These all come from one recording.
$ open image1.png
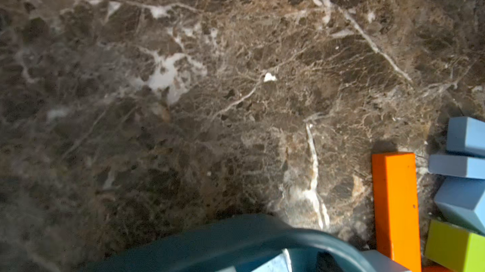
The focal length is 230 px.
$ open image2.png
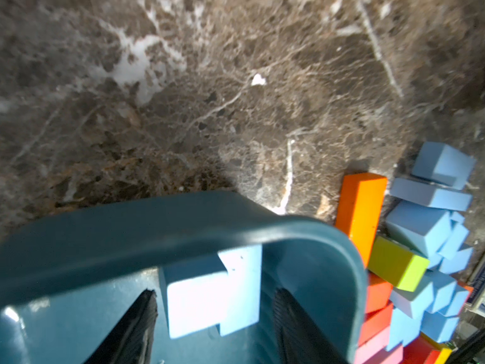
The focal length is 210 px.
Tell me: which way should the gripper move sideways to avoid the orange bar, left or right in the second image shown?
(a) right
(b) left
b
